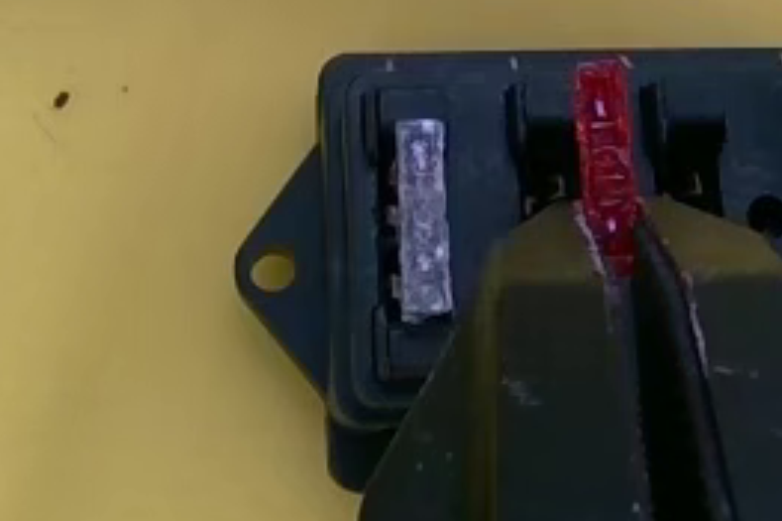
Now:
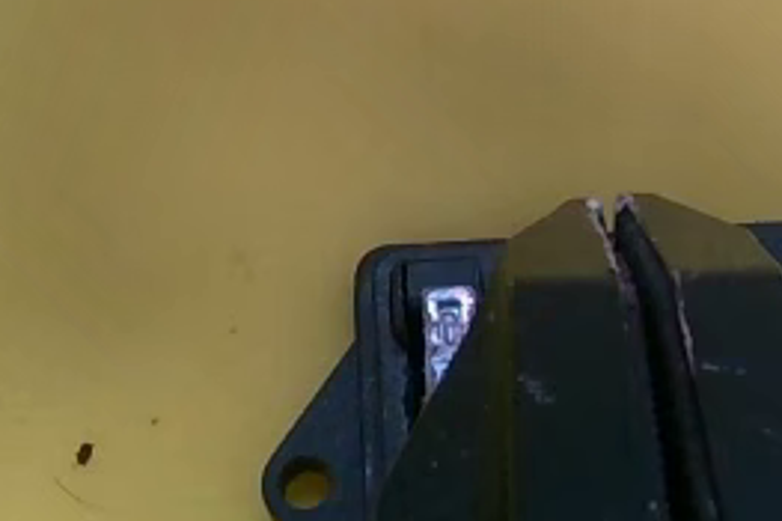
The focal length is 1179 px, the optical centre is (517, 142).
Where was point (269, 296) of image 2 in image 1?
[248, 11]
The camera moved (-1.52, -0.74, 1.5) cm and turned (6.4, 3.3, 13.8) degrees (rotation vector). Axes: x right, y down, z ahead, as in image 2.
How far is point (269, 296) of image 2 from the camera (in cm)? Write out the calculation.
Same point in image 1: (248, 11)
Lens distortion: small
With the camera's turn undone = (248, 11) rotated by (-6.4, -3.3, -13.8) degrees = (169, 218)
Shift in x = 169 - 269 = -100 px
Pixels from centre = 169 - 517 = -348 px
Depth = (focal length * move right - pixels from centre * move ahead) / shift = (1179 * (-1.52) - (-348) * 1.5) / (-100) = (-1792.08 - (-522)) / (-100) = -1270.08 / (-100) = 12.7 cm
